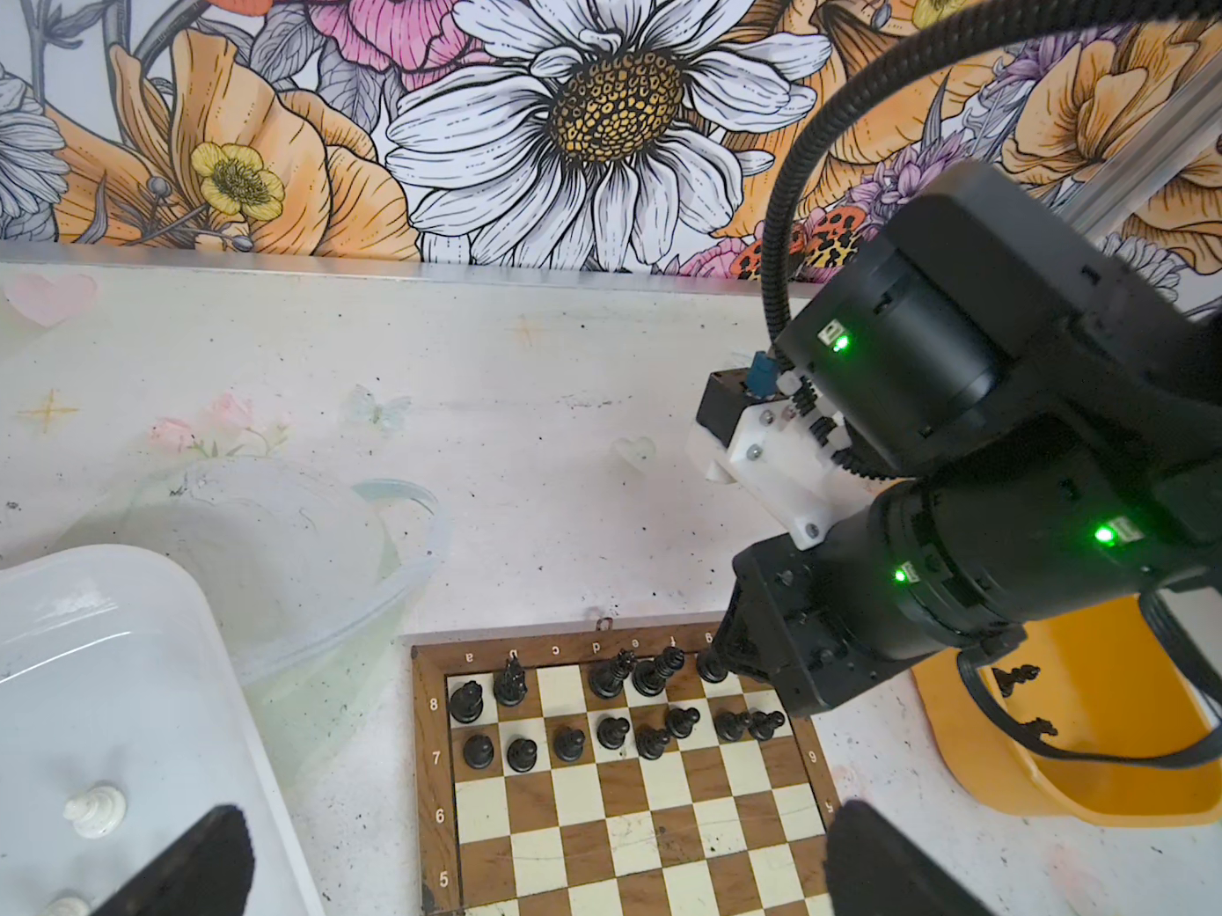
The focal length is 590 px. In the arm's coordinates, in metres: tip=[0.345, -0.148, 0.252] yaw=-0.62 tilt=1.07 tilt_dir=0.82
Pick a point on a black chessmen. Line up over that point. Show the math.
Black chessmen: pixel (654, 670)
Spot straight below the gripper: (429, 902)
Gap right in the picture ≈ 0.120 m
Gap up in the picture ≈ 0.106 m
Picture right, in the arm's axes = (cos(yaw), sin(yaw)) = (cos(-0.62), sin(-0.62)) = (0.814, -0.581)
Picture up, in the arm's axes = (-sin(yaw), cos(yaw)) = (0.581, 0.814)
Move = gap right · picture right + gap up · picture up = 0.120 · (0.814, -0.581) + 0.106 · (0.581, 0.814) = (0.159, 0.017) m
Goal = tip + move = (0.345, -0.148) + (0.159, 0.017) = (0.504, -0.131) m
Distance to move = √(0.159² + 0.017²) = 0.160 m
Lined up before the move (within 0.02 m)? 0.160 ≥ 0.02, so no
